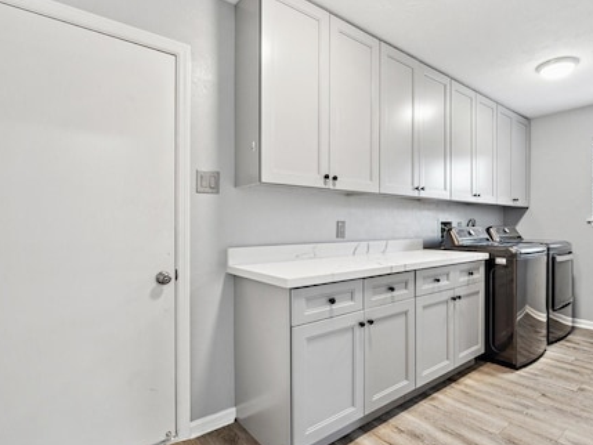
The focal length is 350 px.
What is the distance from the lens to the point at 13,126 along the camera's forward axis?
5.07 feet

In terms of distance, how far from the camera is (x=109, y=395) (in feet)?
5.71

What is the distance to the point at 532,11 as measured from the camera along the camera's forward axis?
201 centimetres

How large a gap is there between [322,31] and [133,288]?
5.82 ft

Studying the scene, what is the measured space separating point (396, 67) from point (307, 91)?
89 centimetres

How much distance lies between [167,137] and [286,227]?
860mm

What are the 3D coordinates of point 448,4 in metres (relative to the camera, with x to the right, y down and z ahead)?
(0.92, -1.30, 2.02)

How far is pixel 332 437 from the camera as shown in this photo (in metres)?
1.81

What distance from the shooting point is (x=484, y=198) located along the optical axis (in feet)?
10.9

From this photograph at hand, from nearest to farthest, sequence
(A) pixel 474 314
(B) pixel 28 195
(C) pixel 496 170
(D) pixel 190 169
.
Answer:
(B) pixel 28 195 < (D) pixel 190 169 < (A) pixel 474 314 < (C) pixel 496 170

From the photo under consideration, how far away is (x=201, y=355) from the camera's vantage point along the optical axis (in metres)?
2.00

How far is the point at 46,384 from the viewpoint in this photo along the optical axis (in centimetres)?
161

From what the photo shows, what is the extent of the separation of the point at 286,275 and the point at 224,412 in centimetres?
101

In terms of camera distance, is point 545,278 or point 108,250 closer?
point 108,250

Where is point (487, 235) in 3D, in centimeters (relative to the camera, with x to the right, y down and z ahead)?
(202, 14, 347)

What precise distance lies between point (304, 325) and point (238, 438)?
32.3 inches

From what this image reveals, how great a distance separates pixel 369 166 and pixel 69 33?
1.69 m

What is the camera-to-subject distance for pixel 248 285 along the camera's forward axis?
1950mm

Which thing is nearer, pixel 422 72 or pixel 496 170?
pixel 422 72

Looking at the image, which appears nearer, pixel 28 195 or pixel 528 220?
pixel 28 195

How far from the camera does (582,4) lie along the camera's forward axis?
190 centimetres

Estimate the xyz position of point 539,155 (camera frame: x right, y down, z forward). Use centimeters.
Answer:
(293, -81, 390)

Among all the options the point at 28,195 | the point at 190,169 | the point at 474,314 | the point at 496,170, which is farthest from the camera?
the point at 496,170
